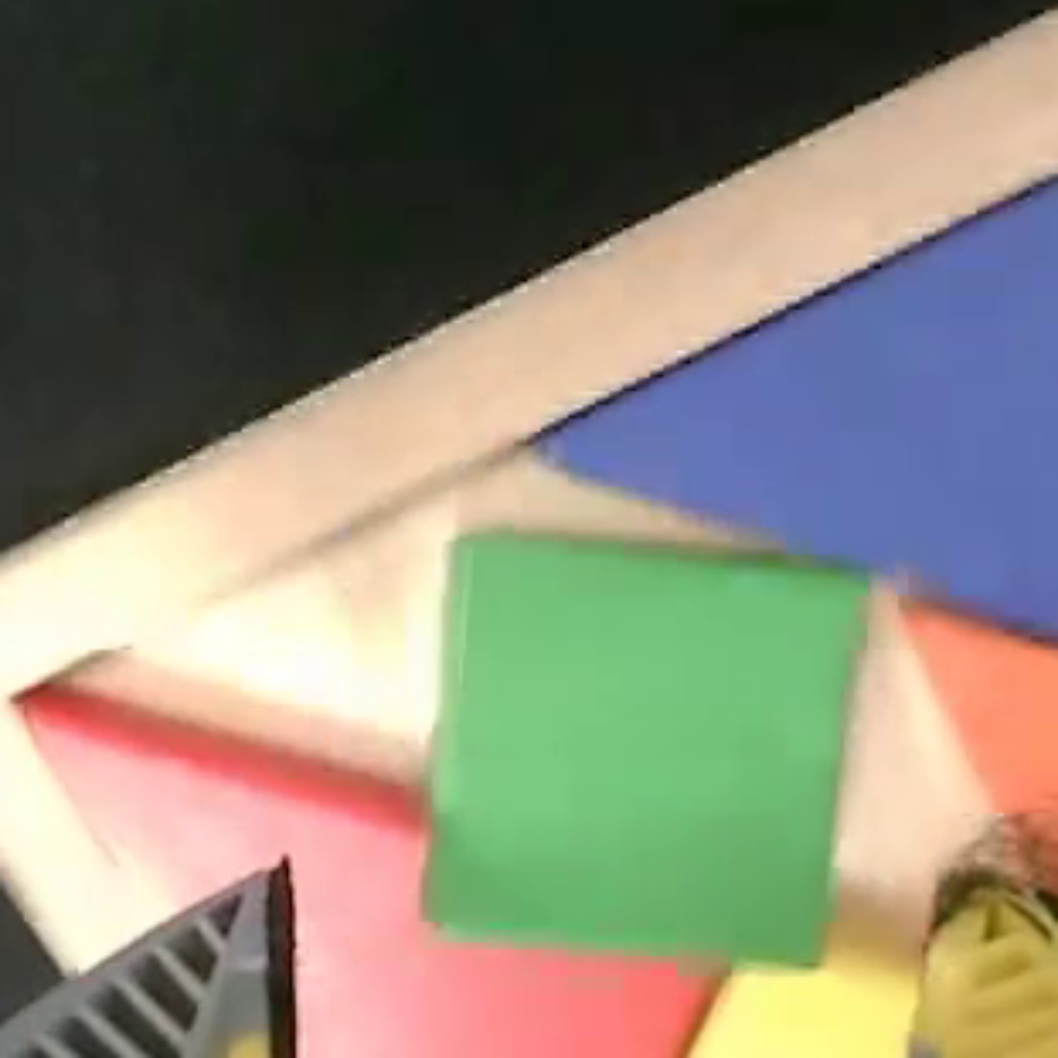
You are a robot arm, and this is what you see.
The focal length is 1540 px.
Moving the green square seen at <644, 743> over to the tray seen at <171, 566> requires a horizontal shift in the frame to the left.
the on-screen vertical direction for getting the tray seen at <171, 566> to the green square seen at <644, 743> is down
